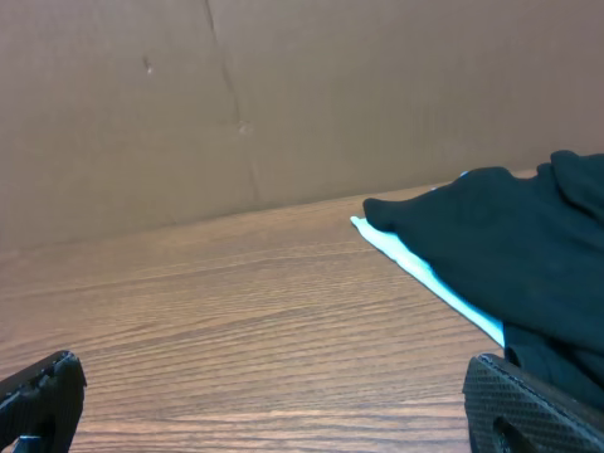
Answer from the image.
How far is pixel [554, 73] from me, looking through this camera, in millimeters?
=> Pixel [554, 73] sits about 561 millimeters away.
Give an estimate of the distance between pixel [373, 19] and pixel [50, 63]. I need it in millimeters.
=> Straight line: 435 millimeters.
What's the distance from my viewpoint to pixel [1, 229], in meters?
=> Approximately 0.664 meters.
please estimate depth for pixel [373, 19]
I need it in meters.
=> I'd estimate 0.522 meters.
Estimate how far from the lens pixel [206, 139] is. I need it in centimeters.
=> The depth is 59.3 centimeters.
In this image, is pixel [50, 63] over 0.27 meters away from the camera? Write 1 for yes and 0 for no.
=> 1
